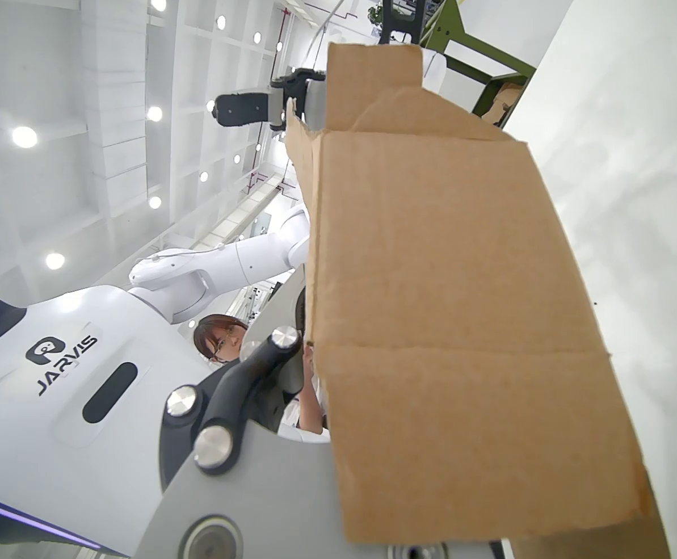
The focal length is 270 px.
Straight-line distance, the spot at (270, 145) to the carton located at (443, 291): seven hundred seventy-eight centimetres.
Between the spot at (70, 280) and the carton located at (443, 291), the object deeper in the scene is the spot at (70, 280).
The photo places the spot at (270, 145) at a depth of six hundred seventy-six centimetres.
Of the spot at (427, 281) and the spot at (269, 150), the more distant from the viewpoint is the spot at (269, 150).
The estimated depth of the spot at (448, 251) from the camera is seven centimetres.
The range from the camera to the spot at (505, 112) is seventy-three centimetres.
